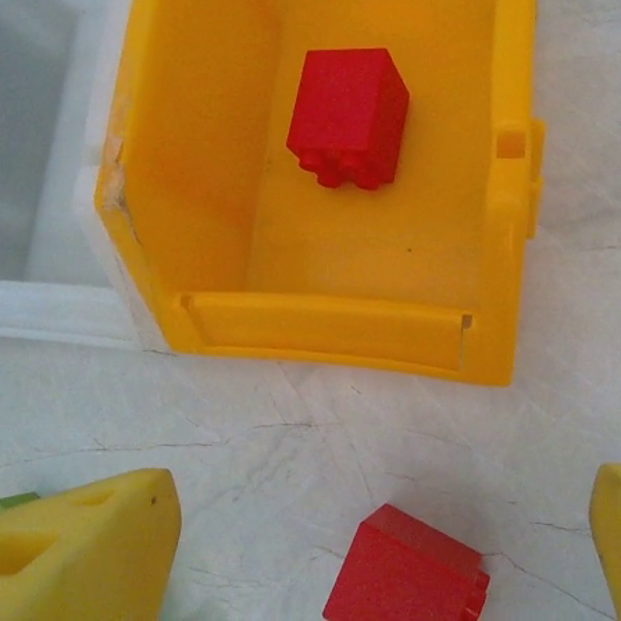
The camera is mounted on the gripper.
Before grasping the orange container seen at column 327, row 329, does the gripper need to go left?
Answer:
Yep
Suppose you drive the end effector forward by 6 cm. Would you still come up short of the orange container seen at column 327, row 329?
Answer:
Yep
